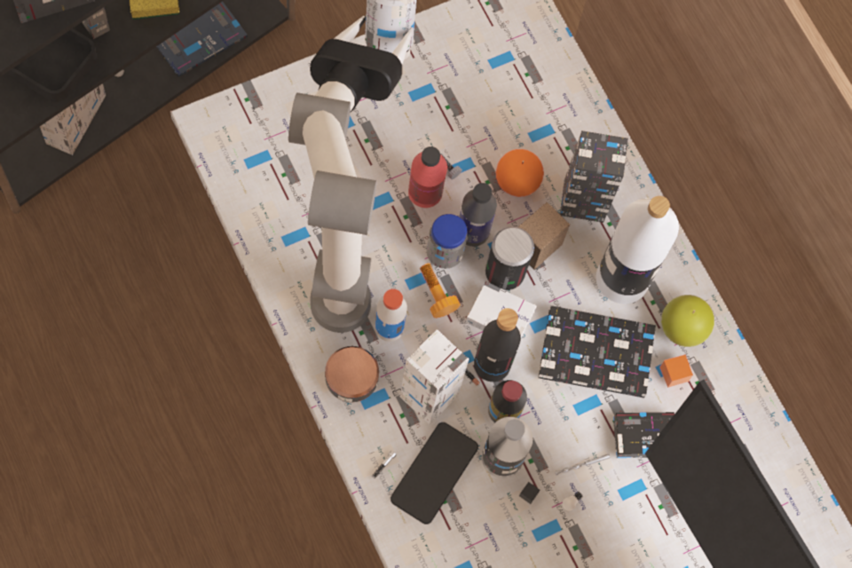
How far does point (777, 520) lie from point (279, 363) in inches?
63.45

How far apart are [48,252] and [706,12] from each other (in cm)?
159.4

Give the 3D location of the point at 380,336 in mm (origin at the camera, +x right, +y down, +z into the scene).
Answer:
(-73, 84, 2620)

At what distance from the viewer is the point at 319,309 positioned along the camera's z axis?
2.600 metres

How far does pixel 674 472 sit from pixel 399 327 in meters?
0.491

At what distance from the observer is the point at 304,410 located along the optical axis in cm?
346.4

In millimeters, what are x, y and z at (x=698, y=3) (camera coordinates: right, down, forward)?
(446, -459, 2680)

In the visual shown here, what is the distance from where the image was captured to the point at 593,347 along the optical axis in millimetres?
2620

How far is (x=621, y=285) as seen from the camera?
8.528 ft

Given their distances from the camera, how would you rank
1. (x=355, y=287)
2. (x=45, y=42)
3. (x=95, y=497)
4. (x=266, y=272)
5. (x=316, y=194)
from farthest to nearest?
(x=95, y=497) → (x=45, y=42) → (x=266, y=272) → (x=355, y=287) → (x=316, y=194)

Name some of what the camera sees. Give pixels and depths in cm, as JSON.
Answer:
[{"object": "bottle", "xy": [427, 177], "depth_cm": 260.5}]

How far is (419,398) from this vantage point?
2.515 m

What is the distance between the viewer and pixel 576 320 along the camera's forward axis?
2634mm

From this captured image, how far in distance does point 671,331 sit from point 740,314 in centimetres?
49.4

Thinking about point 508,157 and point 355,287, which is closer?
point 355,287

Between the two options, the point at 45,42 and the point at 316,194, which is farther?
the point at 45,42

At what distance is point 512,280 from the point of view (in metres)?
2.622

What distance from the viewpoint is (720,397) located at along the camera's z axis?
262.8 cm
